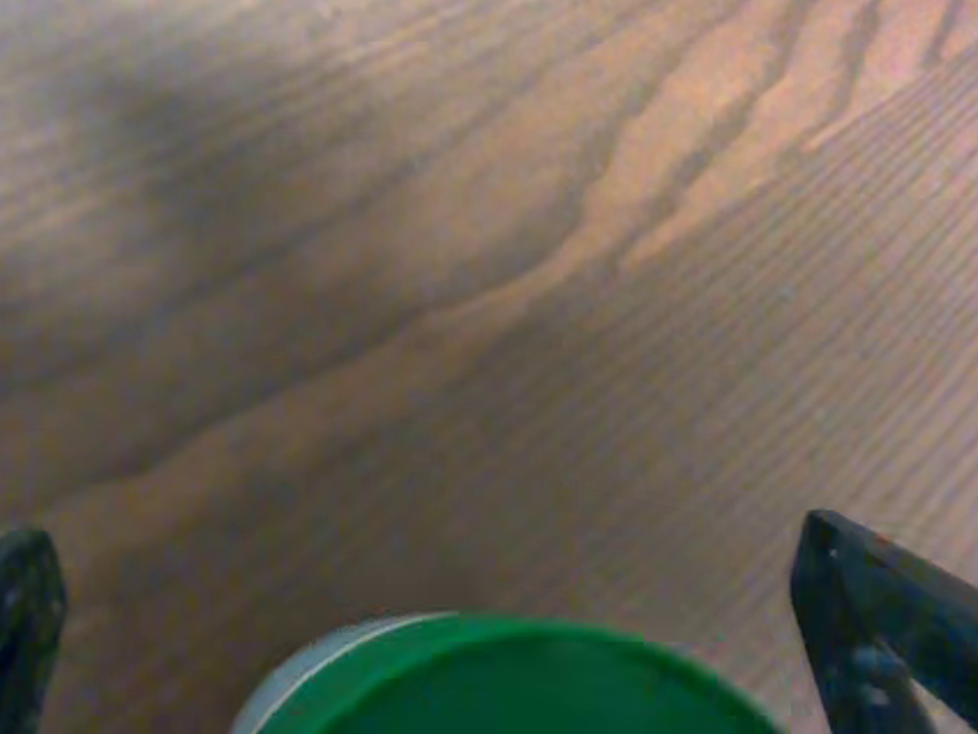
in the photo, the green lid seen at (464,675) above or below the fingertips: below
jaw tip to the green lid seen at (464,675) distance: 2 cm
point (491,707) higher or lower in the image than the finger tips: lower
